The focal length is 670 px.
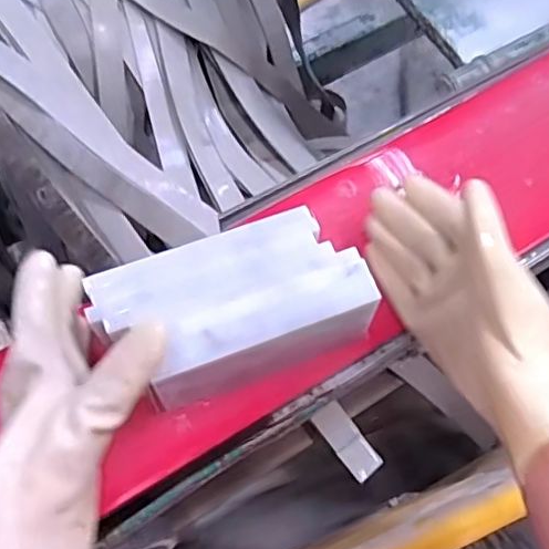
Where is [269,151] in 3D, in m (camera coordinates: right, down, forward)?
(-0.006, -0.163, 0.898)

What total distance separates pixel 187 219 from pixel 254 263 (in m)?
0.392

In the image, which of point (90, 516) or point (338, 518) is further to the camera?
point (338, 518)

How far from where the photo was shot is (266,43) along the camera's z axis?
3.310 feet

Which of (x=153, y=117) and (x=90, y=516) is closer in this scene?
(x=90, y=516)

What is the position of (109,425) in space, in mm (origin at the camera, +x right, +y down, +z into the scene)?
(-90, 83, 364)

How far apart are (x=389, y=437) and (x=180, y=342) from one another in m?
0.684

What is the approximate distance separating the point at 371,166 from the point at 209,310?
206mm

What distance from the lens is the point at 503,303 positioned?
39.1 cm

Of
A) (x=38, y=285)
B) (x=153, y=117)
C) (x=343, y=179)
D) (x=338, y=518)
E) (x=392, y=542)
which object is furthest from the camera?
(x=338, y=518)

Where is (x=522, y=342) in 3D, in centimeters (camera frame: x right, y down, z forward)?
(14.7, 4.0, 38.5)

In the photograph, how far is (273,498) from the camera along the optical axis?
1064mm

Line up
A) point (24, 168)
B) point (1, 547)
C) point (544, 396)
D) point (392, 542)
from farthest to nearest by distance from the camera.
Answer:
point (24, 168)
point (392, 542)
point (544, 396)
point (1, 547)

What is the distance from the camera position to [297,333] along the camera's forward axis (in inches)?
16.82

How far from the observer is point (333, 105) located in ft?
4.757

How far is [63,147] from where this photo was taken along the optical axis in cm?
82.5

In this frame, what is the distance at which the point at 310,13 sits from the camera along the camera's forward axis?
1698mm

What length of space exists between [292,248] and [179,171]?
0.482m

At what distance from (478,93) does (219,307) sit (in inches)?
12.58

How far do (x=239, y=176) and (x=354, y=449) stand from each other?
381 mm

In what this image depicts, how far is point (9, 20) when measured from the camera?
0.860 m

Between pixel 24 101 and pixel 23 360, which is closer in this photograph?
pixel 23 360

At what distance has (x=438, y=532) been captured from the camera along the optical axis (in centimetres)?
47.3
